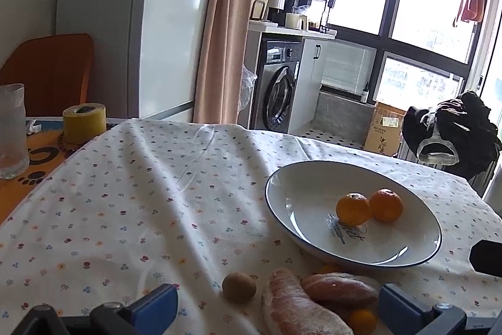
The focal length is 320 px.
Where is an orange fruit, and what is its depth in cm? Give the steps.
Position in the image: (386, 204)
Edge pixels: (383, 189), (390, 222)
Span in pixels = √((390 - 383)² + (222 - 189)²) = 34 px
True span ≈ 4.2 cm
Distance from the camera = focal length × true span / span in pixels = 320 × 4.2 / 34 = 39.5 cm
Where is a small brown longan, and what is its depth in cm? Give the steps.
Position in the image: (238, 286)
Edge pixels: (221, 288), (256, 288)
Span in pixels = 256 - 221 = 35 px
True span ≈ 2.9 cm
Distance from the camera = focal length × true span / span in pixels = 320 × 2.9 / 35 = 26.5 cm
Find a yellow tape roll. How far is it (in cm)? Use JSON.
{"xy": [83, 121], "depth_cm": 44.5}
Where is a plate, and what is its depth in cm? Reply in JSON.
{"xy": [305, 191], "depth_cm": 39.9}
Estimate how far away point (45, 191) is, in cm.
31.9
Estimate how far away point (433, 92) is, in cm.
251.3
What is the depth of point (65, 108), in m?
0.845
